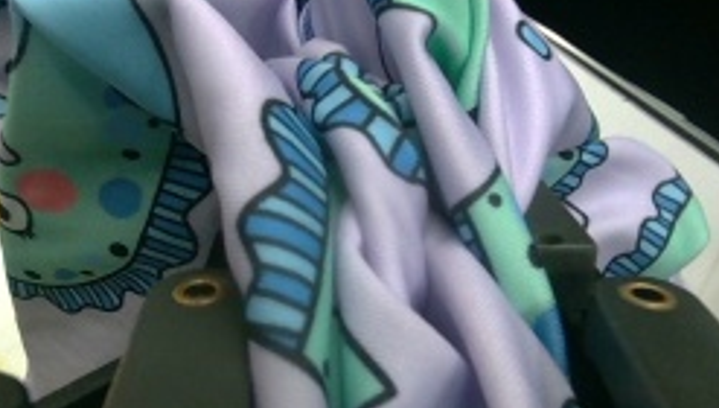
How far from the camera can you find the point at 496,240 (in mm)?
82

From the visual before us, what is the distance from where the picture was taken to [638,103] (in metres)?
0.621

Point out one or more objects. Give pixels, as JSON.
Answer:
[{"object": "bunched cloth", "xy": [371, 246]}]

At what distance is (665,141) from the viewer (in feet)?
1.956

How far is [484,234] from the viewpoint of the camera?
0.083 meters

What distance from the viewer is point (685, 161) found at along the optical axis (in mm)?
587

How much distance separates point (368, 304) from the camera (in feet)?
0.245
